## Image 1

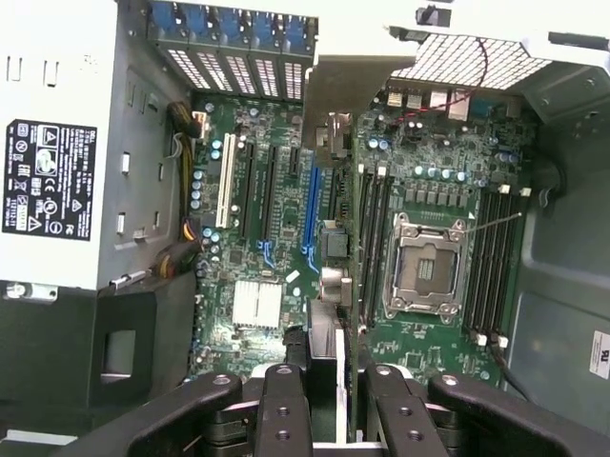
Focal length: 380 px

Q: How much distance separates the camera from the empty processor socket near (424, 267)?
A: 36.0 cm
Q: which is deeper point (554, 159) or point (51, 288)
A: point (554, 159)
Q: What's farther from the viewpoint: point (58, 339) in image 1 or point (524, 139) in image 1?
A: point (524, 139) in image 1
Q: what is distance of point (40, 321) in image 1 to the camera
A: 21.4 cm
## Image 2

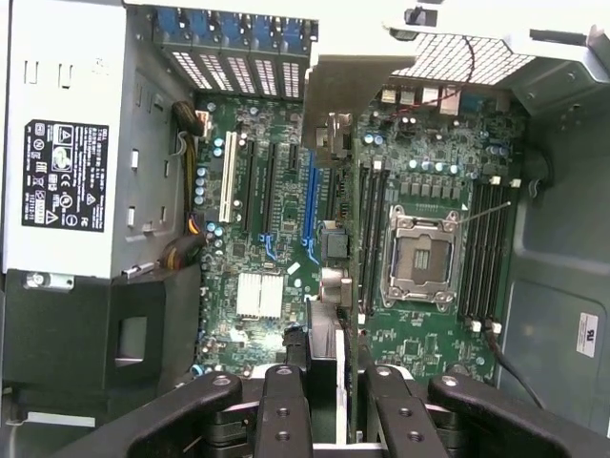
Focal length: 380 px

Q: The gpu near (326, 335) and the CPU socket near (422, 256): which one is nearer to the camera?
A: the gpu
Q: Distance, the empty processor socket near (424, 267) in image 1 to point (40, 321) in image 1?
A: 30.5 cm
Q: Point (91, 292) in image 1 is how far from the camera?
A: 21.4 cm
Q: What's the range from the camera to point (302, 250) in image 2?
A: 37.4 cm
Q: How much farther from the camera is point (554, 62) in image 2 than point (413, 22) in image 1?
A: 5.7 cm
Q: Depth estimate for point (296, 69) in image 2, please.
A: 28.4 cm
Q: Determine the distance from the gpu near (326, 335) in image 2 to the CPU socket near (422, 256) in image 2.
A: 27.0 cm
